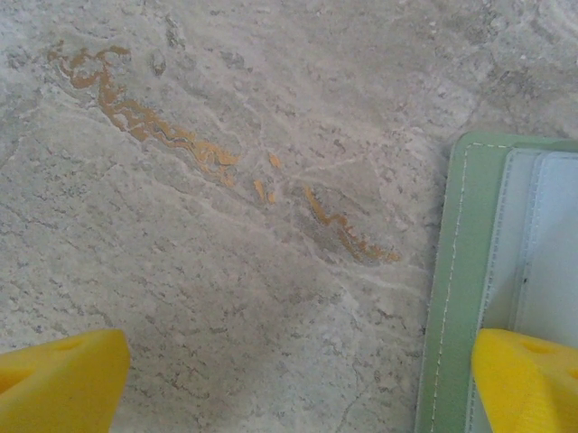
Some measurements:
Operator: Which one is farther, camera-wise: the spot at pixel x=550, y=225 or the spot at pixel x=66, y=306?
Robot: spot at pixel x=66, y=306
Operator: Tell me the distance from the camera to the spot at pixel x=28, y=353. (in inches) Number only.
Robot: 3.0
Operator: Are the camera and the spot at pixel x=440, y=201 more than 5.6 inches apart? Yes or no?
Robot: no
